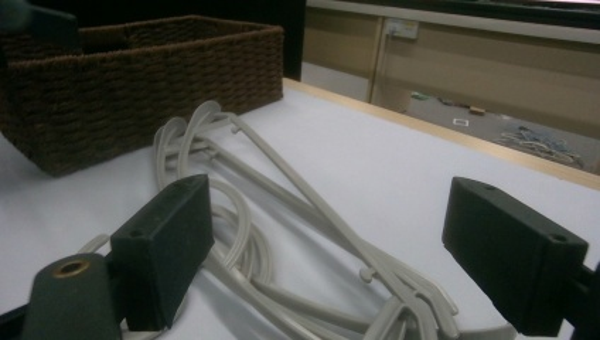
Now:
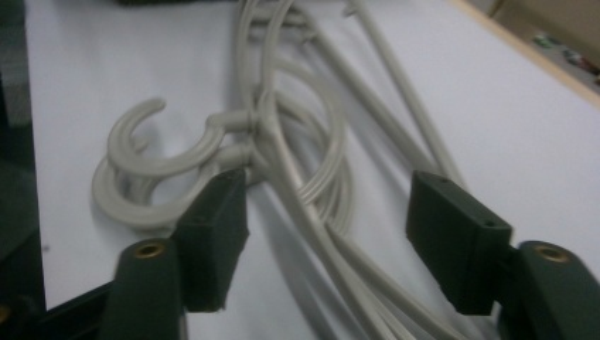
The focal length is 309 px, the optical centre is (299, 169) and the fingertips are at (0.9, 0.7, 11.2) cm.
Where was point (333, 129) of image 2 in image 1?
[238, 210]
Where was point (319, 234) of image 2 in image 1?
[245, 286]
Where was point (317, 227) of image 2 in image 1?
[242, 282]
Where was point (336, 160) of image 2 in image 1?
[247, 231]
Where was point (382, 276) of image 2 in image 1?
[306, 303]
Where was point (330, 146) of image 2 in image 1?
[239, 221]
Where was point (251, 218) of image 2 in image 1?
[196, 299]
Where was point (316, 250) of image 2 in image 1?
[249, 301]
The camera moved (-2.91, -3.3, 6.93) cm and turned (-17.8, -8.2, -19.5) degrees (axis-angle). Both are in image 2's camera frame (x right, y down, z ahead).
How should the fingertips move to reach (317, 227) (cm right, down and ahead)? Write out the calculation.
Match in image 1: (242, 282)
Lens distortion: small
Without the rotation = (242, 282) rotated by (17.8, 8.2, 19.5) degrees = (272, 166)
Disparity in y = 166 - 227 = -61 px
Pixels from centre = 166 - 169 = -3 px
Depth = (focal length * move down - pixels from centre * move ahead) / disparity = (309 * (-3.3) - (-3) * 6.93) / (-61) = (-1019.7 - (-20.79)) / (-61) = -998.91 / (-61) = 16.4 cm
Right of the camera = (x - centre x) * depth / focal length = (317 - 299) * 16.4 / 309 = 1.0 cm
Down from the camera = (y - centre y) * depth / focal length = (227 - 169) * 16.4 / 309 = 3.1 cm
From the fingertips = (right, down, depth) - fingertips = (1.0, 3.1, 16.4) - (0.9, 0.7, 11.2) = (0.1, 2.4, 5.2) cm
If I closed now, would that point be between the fingertips? no
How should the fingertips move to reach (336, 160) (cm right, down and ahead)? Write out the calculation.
Match in image 1: (247, 231)
Lens distortion: small
Without the rotation = (247, 231) rotated by (17.8, 8.2, 19.5) degrees = (290, 122)
Disparity in x = 290 - 336 = -46 px
Pixels from centre = 290 - 299 = -9 px
Depth = (focal length * move right - pixels from centre * move ahead) / disparity = (309 * (-2.91) - (-9) * 6.93) / (-46) = (-899.19 - (-62.37)) / (-46) = -836.82 / (-46) = 18.2 cm
Right of the camera = (x - centre x) * depth / focal length = (336 - 299) * 18.2 / 309 = 2.2 cm
Down from the camera = (y - centre y) * depth / focal length = (160 - 169) * 18.2 / 309 = -0.5 cm
From the fingertips = (right, down, depth) - fingertips = (2.2, -0.5, 18.2) - (0.9, 0.7, 11.2) = (1.3, -1.2, 7.0) cm
If I closed now, would that point be between the fingertips? no
